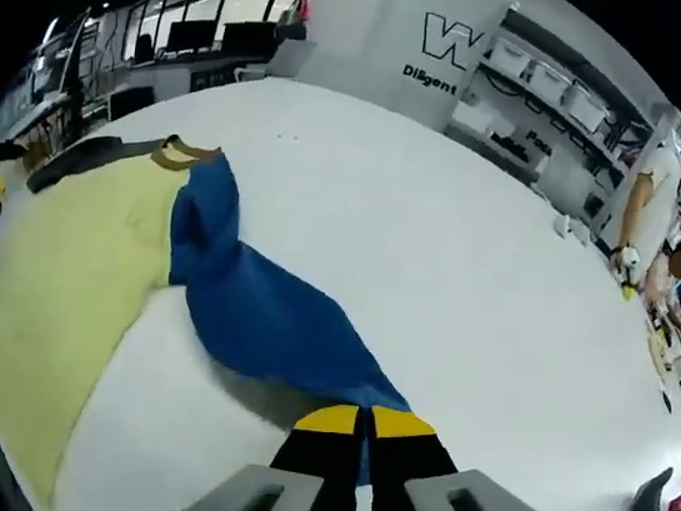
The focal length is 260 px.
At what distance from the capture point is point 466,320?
0.211 m

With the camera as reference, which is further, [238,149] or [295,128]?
[295,128]

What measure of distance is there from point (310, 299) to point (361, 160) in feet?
0.979

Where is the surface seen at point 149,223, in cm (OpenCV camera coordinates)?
(-16.2, -3.3, 18.0)

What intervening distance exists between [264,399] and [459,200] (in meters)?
0.390

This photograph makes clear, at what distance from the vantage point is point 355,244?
240mm

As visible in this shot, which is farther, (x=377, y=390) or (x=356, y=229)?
(x=356, y=229)

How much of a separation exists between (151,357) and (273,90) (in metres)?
0.711

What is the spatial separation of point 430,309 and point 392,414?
5.21 inches

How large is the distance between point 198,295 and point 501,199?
577 mm

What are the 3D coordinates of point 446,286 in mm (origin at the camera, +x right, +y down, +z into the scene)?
(101, 28, 235)

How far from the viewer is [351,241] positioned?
24.1 centimetres

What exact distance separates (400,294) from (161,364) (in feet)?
0.606

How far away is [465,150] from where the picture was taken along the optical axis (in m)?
0.702

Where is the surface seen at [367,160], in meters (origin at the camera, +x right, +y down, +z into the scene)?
(0.040, -0.147, 0.387)

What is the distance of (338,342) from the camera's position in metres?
0.123

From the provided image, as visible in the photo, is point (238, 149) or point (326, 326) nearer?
point (326, 326)

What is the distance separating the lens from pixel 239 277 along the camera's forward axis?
14.4cm

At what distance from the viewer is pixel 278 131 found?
0.385 meters

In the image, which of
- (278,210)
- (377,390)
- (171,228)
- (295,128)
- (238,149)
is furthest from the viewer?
(295,128)

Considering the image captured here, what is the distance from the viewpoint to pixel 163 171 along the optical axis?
23.2 centimetres

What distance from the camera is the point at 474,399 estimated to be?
15.7 cm

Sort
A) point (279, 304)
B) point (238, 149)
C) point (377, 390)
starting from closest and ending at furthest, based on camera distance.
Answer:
point (377, 390) → point (279, 304) → point (238, 149)
